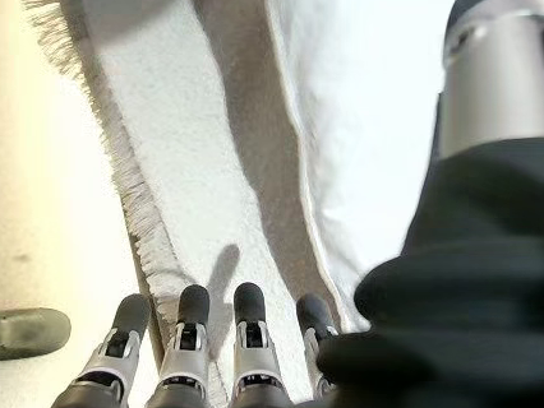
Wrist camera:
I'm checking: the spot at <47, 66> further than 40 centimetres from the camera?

yes

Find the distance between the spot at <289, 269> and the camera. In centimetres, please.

It's 33.3 centimetres away.

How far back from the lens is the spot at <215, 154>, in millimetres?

Somewhere near 367 millimetres.

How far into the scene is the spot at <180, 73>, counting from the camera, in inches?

Its depth is about 14.9 inches.

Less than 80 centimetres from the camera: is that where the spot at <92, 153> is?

yes

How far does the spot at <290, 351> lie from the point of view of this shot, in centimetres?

It's about 32.0 centimetres away.

